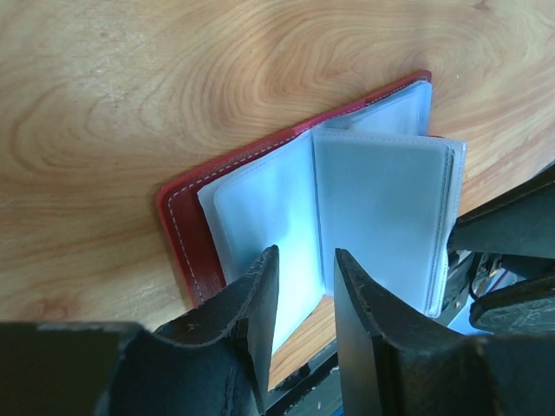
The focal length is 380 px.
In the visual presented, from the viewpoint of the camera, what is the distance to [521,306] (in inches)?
4.35

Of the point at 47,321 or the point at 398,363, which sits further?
the point at 47,321

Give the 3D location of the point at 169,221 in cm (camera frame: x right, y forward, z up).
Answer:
(-3.4, 12.2, -0.4)

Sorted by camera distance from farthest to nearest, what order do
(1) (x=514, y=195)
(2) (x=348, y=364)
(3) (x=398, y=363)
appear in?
(1) (x=514, y=195), (2) (x=348, y=364), (3) (x=398, y=363)

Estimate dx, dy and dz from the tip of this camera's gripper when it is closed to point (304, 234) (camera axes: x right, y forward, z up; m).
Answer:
(0.001, 0.021, 0.007)

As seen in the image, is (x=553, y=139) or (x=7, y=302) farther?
(x=553, y=139)

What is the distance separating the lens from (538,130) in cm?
41.6

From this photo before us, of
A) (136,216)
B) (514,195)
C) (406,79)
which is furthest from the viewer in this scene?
(406,79)

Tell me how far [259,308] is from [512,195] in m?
0.11

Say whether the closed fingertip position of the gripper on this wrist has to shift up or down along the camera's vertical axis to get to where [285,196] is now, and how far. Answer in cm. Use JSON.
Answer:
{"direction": "up", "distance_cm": 2.4}

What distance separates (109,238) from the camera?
11.3 centimetres

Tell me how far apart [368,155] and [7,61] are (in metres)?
0.11

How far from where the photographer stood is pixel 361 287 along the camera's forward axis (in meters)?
0.10

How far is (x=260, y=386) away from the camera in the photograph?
0.09 metres

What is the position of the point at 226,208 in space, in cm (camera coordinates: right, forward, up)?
(-1.7, 13.2, 0.0)

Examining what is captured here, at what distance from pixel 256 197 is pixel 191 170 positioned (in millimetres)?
28

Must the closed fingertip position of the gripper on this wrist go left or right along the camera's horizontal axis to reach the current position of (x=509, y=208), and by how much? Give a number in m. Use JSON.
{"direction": "right", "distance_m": 0.078}

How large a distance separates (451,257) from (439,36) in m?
0.25

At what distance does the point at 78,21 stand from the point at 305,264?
0.421ft

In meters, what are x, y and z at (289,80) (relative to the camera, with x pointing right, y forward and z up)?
(0.004, 0.135, 0.046)

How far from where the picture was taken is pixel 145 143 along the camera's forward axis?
4.31 inches

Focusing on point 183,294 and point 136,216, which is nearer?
point 136,216

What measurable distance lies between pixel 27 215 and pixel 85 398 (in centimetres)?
8.1

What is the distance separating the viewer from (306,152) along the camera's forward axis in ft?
0.50

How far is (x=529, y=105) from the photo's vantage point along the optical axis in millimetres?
354

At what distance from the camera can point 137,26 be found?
3.80 inches

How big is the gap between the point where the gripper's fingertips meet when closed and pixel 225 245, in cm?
3.2
